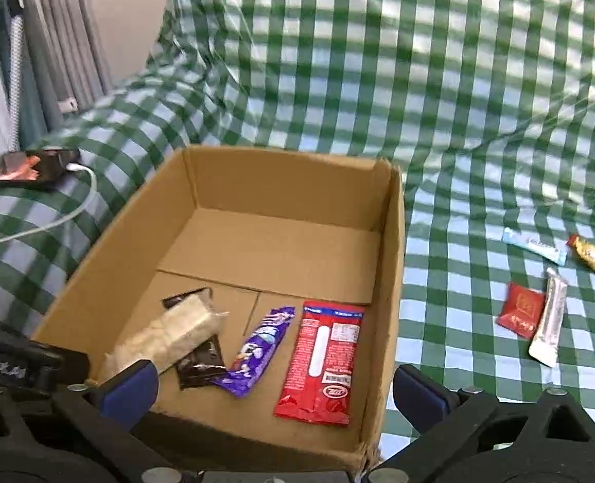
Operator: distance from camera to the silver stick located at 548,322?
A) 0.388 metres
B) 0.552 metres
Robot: A) 0.388 metres
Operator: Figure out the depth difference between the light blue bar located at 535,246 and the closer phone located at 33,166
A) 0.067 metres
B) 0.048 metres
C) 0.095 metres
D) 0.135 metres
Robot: C) 0.095 metres
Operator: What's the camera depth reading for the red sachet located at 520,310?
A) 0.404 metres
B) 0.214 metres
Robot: A) 0.404 metres
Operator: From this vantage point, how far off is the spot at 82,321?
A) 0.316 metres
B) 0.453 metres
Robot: A) 0.316 metres
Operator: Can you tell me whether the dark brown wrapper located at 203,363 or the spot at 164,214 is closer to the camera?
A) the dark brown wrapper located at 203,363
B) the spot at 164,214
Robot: A) the dark brown wrapper located at 203,363
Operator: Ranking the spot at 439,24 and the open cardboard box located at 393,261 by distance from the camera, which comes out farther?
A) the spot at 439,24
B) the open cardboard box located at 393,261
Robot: A) the spot at 439,24
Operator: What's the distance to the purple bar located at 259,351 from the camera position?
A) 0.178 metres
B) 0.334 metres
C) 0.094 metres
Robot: B) 0.334 metres
